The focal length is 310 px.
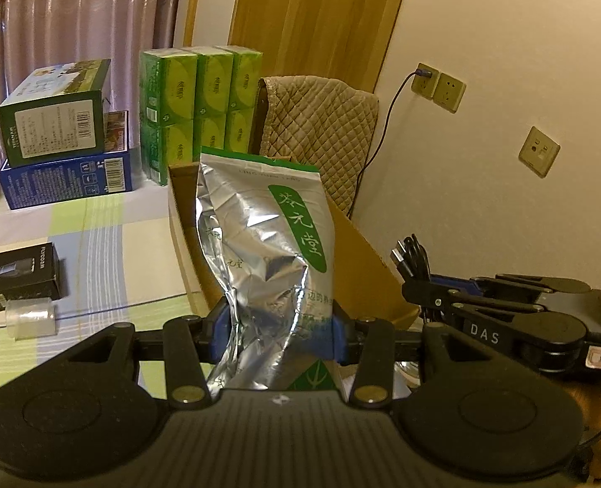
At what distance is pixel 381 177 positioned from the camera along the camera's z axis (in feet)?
3.253

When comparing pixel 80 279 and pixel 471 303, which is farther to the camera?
pixel 80 279

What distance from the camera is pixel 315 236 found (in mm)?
145

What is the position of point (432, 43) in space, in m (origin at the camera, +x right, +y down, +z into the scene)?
(0.382, -0.554, 0.687)

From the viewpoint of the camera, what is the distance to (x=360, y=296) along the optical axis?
0.420 meters

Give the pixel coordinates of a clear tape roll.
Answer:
[31, 318]

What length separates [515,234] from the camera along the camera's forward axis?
0.639m

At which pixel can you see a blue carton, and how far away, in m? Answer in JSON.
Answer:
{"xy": [67, 178], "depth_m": 0.452}

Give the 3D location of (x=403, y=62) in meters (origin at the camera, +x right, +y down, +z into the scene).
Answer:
(0.319, -0.540, 0.792)

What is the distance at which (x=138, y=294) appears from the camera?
399 millimetres

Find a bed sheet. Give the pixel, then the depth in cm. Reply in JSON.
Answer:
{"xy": [92, 232], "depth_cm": 45.0}

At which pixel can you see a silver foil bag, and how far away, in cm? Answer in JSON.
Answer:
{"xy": [263, 241], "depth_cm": 13.5}

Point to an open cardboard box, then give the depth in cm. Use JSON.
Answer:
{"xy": [368, 266], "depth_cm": 39.4}

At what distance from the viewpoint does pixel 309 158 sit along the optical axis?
0.886 m

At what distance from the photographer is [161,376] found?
1.069 feet

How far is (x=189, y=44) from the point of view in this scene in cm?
83.7

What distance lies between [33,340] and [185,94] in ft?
1.584

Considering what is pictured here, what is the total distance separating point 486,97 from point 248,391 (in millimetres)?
826

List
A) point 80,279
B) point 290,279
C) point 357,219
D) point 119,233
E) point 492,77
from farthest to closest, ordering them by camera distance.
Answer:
point 357,219 → point 492,77 → point 119,233 → point 80,279 → point 290,279

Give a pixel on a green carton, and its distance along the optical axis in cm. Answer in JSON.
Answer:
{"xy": [54, 115], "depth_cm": 36.7}

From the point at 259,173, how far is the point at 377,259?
0.818ft

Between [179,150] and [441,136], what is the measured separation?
0.673 metres

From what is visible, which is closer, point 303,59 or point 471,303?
point 471,303
